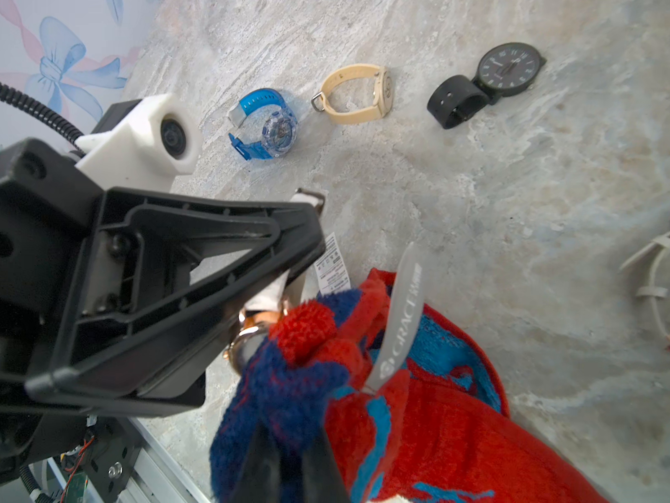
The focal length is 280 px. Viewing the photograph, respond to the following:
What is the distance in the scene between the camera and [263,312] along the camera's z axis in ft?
0.29

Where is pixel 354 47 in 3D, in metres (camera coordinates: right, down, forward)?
(0.019, -0.197, 0.297)

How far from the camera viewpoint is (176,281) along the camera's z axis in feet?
0.34

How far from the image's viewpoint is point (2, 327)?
0.219 ft

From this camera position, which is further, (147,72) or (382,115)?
(147,72)

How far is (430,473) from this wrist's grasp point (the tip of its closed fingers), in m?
0.13

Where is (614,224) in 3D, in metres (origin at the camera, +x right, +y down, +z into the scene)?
(0.170, -0.016, 0.198)

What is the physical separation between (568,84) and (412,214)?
0.438ft

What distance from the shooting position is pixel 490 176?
22.8 cm

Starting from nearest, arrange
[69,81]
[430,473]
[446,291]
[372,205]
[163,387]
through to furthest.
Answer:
[163,387] < [430,473] < [446,291] < [372,205] < [69,81]

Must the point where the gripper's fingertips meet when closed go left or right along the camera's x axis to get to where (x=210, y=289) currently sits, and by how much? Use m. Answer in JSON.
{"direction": "left", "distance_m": 0.026}

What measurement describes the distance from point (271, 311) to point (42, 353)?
0.06m

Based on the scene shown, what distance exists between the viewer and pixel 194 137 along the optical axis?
0.504ft

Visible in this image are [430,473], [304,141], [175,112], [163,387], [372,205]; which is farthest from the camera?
[304,141]

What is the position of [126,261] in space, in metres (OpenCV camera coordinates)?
(-0.073, 0.003, 0.090)

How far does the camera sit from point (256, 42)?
35.2cm

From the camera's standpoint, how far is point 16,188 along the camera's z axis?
68mm

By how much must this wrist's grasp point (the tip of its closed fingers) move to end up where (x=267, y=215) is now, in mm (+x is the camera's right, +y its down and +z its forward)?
(-12, -62, 1)

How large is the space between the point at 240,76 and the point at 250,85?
0.03m

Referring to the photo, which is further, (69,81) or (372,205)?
(69,81)

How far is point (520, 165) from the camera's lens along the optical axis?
0.22 metres

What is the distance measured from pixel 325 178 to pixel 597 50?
210 mm

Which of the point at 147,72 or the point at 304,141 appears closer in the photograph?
the point at 304,141

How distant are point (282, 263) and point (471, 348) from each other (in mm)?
160

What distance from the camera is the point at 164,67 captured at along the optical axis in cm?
41.6

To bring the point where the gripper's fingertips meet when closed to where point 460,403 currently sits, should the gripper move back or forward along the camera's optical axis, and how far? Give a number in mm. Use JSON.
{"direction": "forward", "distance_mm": 88}

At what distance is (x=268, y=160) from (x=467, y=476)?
0.29 m
